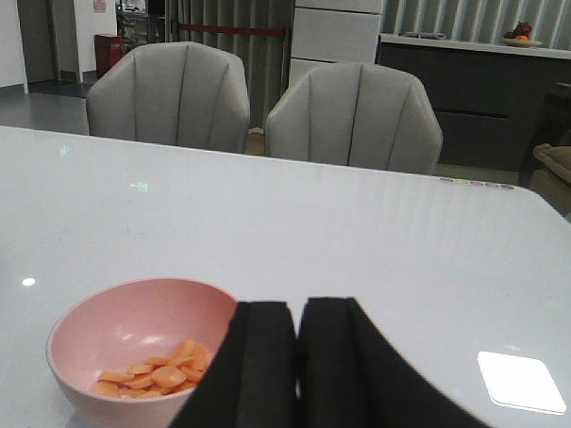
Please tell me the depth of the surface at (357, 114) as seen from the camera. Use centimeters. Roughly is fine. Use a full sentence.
The distance between the camera and the surface at (357, 114) comes out to 130 cm.

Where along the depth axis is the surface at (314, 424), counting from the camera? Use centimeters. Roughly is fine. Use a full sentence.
The depth at the surface at (314, 424) is 8 cm.

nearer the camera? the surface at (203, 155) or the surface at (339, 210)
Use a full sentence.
Of the surface at (339, 210) and the surface at (203, 155), the one nearer the lens is the surface at (339, 210).

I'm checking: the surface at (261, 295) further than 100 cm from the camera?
Nope.

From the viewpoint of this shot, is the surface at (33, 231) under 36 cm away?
Nope.

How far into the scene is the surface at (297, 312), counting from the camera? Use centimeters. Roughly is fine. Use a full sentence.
In this image, the depth of the surface at (297, 312) is roughly 46 cm.

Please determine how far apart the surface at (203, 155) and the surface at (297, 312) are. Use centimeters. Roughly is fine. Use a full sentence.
The surface at (203, 155) and the surface at (297, 312) are 52 cm apart.

